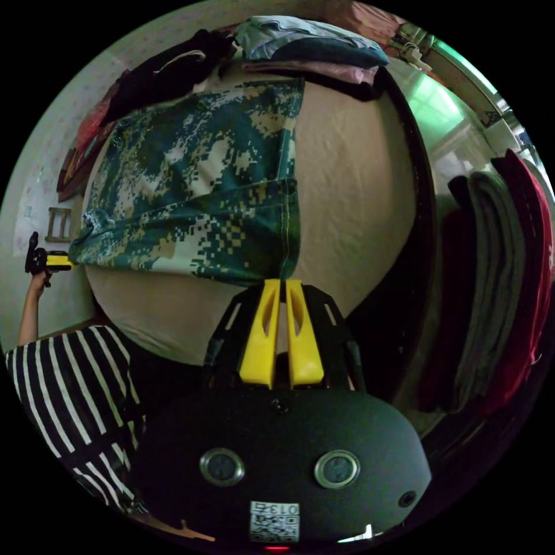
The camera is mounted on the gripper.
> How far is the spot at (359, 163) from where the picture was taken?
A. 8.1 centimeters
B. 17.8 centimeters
B. 17.8 centimeters
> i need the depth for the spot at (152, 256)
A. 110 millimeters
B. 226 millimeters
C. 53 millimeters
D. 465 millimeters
B. 226 millimeters
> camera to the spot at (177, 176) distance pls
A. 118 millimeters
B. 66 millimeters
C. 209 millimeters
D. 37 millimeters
C. 209 millimeters
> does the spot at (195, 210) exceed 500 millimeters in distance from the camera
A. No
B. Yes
A. No
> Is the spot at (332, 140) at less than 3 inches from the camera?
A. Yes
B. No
B. No
